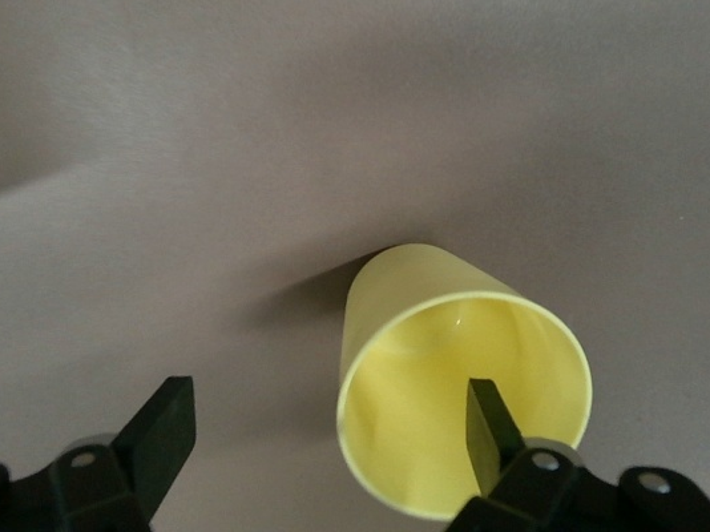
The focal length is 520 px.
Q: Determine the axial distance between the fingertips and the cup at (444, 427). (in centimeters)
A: ~2.2 cm.
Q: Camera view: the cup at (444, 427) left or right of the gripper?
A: Right.
